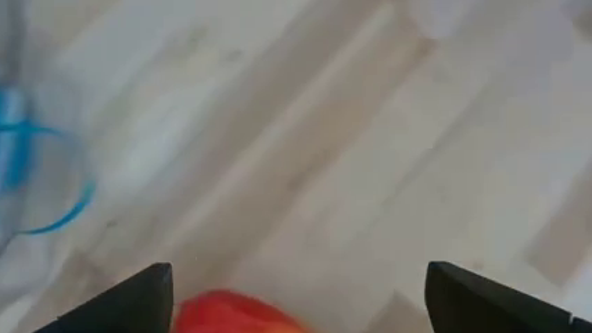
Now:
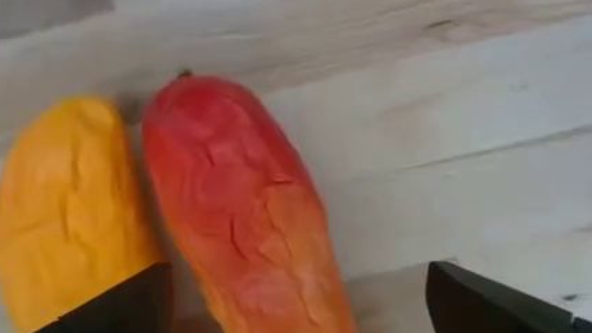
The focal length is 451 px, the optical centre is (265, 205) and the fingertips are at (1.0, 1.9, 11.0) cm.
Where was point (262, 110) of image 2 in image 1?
[235, 295]
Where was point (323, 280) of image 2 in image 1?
out of view
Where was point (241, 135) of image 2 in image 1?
[232, 316]
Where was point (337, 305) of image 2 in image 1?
out of view
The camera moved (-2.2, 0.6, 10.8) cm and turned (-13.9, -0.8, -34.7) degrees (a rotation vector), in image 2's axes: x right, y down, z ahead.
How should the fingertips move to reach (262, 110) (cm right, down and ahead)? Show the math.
Same point in image 1: (235, 295)
Lens distortion: small
Without the rotation = (235, 295) rotated by (13.9, 0.8, 34.7) degrees = (228, 160)
Disparity in y = 160 - 110 = 50 px
Pixels from centre = 160 - 205 = -45 px
Depth = (focal length * move down - pixels from centre * move ahead) / disparity = (451 * 0.6 - (-45) * 10.8) / 50 = (270.6 - (-486)) / 50 = 756.6 / 50 = 15.1 cm
Right of the camera = (x - centre x) * depth / focal length = (262 - 265) * 15.1 / 451 = -0.1 cm
Down from the camera = (y - centre y) * depth / focal length = (110 - 205) * 15.1 / 451 = -3.2 cm
From the fingertips = (right, down, depth) - fingertips = (-0.1, -3.2, 15.1) - (1.0, 1.9, 11.0) = (-1.1, -5.1, 4.1) cm
Between the fingers? no
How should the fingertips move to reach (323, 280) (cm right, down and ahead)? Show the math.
Same point in image 1: out of view, so can't triangulate
Estimated depth: about 15.9 cm
Right of the camera = (x - centre x) * depth / focal length = (323 - 265) * 15.9 / 451 = 2.0 cm
Down from the camera = (y - centre y) * depth / focal length = (280 - 205) * 15.9 / 451 = 2.6 cm
From the fingertips = (right, down, depth) - fingertips = (2.0, 2.6, 15.9) - (1.0, 1.9, 11.0) = (1.0, 0.7, 4.9) cm
Between the fingers? no
